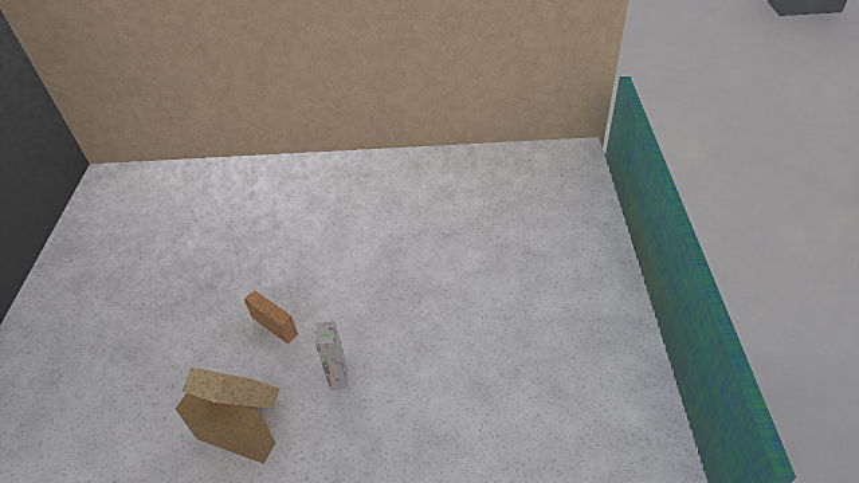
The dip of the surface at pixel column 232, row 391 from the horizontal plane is 90°.
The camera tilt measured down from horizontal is 47°.
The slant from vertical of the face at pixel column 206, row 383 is 63°.
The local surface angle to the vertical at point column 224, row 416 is 89°.
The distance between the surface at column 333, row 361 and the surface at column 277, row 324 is 0.136 m.
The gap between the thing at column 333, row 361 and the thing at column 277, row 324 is 0.087 m.
